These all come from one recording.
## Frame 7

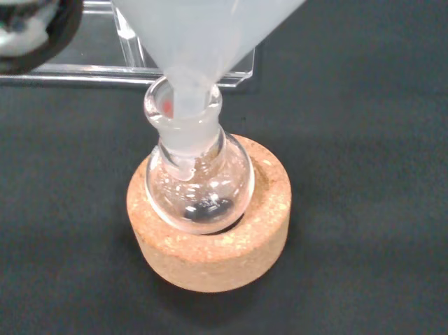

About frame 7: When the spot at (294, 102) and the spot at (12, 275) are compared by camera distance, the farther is the spot at (294, 102).
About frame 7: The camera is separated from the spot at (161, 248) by 22.6 centimeters.
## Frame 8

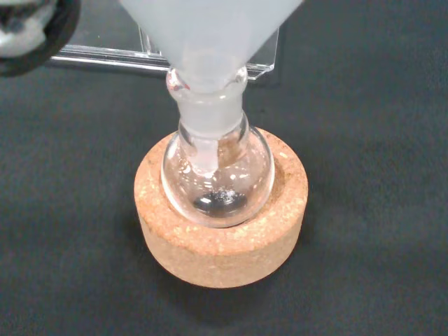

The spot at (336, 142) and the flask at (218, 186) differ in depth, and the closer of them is the flask at (218, 186).
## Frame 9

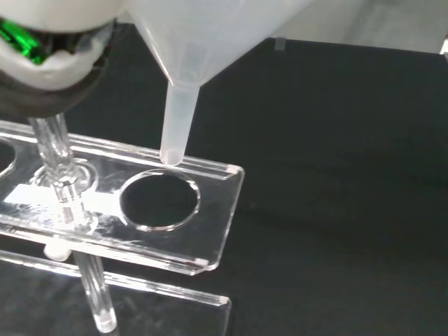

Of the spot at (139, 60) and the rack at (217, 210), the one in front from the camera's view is the rack at (217, 210).
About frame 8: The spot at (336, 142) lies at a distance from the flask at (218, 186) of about 11.0 centimeters.
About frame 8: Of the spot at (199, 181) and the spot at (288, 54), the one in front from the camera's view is the spot at (199, 181).
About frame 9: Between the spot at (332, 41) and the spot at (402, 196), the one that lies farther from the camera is the spot at (332, 41).
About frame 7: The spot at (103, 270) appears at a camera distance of 25.0 centimeters.
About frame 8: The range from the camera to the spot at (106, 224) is 25.1 centimeters.
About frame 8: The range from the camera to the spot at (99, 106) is 31.4 centimeters.
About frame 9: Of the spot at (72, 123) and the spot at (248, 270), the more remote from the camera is the spot at (72, 123).
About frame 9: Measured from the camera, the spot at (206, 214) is 23.6 centimeters away.
